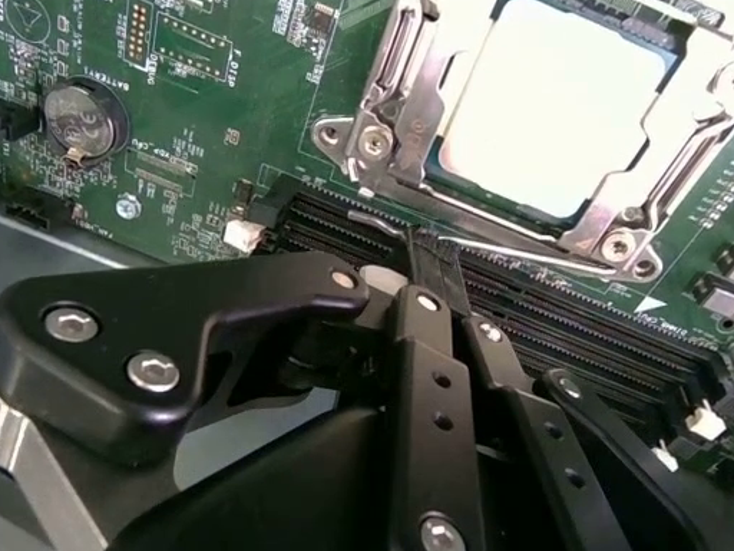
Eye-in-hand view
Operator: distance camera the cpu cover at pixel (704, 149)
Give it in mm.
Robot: About 133 mm from the camera.
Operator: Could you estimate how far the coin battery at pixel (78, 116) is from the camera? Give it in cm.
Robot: The depth is 15.8 cm.
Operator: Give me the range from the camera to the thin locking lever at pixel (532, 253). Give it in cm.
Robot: Close to 15.9 cm.
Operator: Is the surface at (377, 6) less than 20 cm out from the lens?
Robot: Yes
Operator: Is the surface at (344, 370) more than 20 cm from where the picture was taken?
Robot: No
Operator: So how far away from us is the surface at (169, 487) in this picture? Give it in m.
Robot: Maybe 0.070 m.
